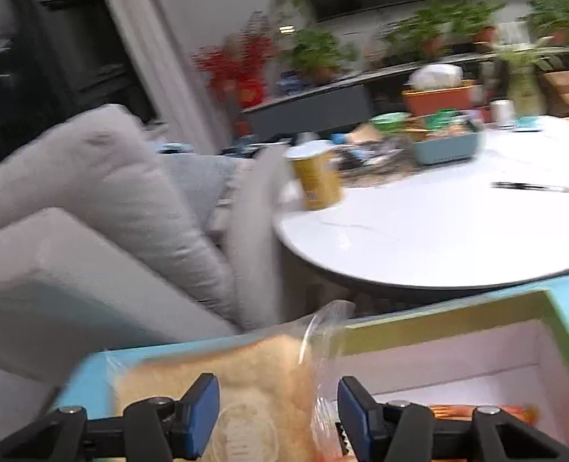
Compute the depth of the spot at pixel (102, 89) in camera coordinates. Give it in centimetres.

approximately 182.3 centimetres

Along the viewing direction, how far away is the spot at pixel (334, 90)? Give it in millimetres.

approximately 2065 millimetres

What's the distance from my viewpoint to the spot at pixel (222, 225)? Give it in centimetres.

approximately 71.5 centimetres

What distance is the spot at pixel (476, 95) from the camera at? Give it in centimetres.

approximately 94.0 centimetres

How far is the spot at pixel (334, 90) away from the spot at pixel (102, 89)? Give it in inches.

approximately 46.7 inches

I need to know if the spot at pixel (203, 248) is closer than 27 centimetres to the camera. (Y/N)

N

